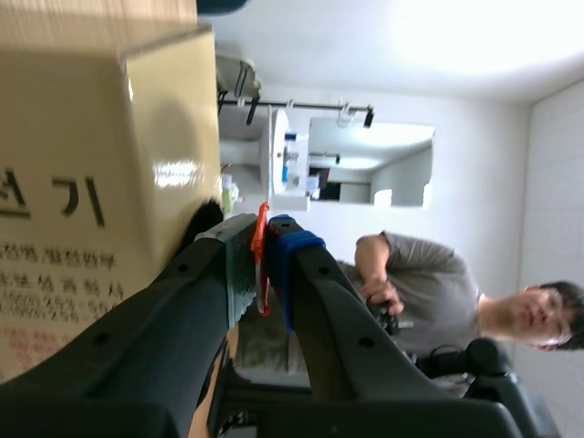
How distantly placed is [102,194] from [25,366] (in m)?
0.131

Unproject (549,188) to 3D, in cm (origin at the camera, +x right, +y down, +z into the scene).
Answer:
(151.9, -17.0, 212.0)

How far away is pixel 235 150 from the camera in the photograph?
7.712 feet

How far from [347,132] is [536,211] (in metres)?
1.336

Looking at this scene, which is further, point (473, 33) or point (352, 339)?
point (473, 33)

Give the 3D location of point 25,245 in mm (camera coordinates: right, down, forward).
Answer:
(-109, 11, 141)

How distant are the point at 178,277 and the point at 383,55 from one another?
2.062 metres

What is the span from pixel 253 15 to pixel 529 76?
60.07 inches

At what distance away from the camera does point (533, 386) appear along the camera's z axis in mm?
2165

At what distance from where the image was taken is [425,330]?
1.015 metres

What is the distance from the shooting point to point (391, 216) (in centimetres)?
244.4

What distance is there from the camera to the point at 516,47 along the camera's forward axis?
5.523ft

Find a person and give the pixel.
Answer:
(429, 284)

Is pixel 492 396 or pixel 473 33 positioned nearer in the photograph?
pixel 492 396

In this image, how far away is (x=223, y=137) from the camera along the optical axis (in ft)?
8.064

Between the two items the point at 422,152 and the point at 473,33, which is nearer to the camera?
the point at 473,33

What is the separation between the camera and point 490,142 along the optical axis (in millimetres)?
2347

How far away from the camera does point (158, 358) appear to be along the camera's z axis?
0.067 meters
